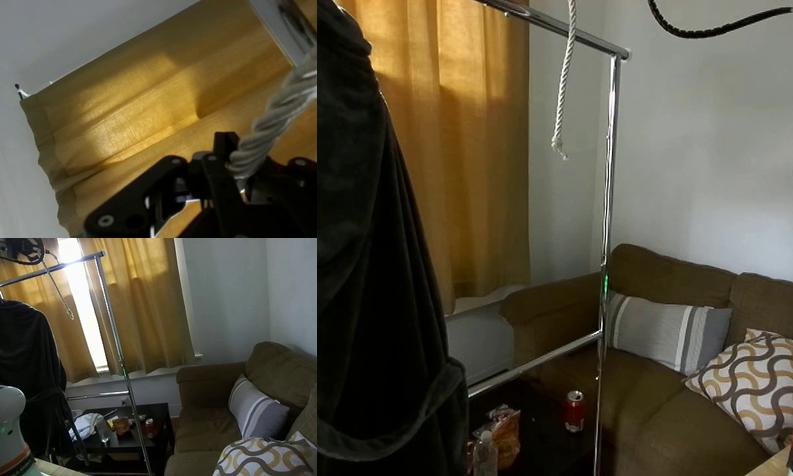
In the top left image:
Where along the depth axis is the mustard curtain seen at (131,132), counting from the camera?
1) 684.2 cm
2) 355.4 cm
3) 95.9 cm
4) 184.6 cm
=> 3) 95.9 cm
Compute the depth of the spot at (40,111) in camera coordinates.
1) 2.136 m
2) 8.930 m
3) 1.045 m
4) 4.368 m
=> 3) 1.045 m
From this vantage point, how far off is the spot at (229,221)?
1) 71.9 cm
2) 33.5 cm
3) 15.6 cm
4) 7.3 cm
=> 4) 7.3 cm
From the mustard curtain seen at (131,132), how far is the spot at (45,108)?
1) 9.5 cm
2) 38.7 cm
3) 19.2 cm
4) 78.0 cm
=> 2) 38.7 cm
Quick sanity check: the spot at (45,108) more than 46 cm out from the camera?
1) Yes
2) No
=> 1) Yes
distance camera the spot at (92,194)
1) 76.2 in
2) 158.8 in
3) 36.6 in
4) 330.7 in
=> 3) 36.6 in
